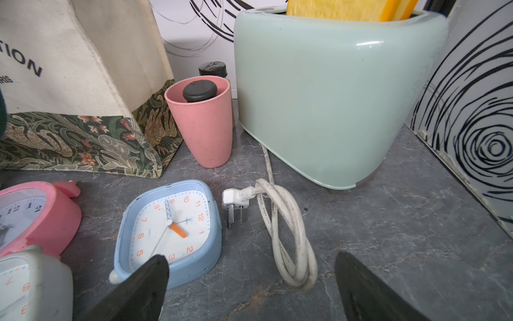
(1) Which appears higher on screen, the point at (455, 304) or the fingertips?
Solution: The fingertips
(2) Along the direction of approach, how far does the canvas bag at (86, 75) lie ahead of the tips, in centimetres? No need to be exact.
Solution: 13 cm
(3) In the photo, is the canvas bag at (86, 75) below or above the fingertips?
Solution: Above
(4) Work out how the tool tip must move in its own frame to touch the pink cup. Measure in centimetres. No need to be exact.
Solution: Left: 6 cm, up: 4 cm and forward: 14 cm
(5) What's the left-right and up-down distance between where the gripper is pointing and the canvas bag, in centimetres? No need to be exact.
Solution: Left: 17 cm and up: 8 cm
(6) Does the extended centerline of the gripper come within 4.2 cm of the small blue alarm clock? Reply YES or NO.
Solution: NO
